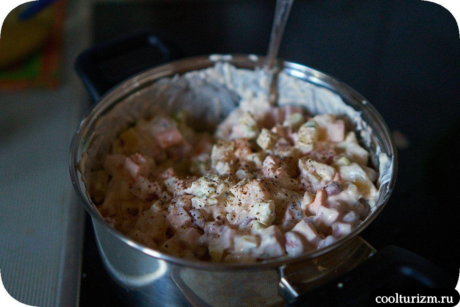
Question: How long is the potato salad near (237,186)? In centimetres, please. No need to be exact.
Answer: 17 cm.

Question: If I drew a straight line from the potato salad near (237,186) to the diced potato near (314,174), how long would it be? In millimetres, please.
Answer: 48 mm.

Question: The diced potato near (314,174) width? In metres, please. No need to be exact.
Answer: 0.02 m.

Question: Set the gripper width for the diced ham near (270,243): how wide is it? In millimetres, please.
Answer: 14 mm.

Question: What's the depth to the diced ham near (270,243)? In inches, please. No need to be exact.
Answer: 13 in.

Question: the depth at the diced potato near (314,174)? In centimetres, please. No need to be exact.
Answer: 38 cm.

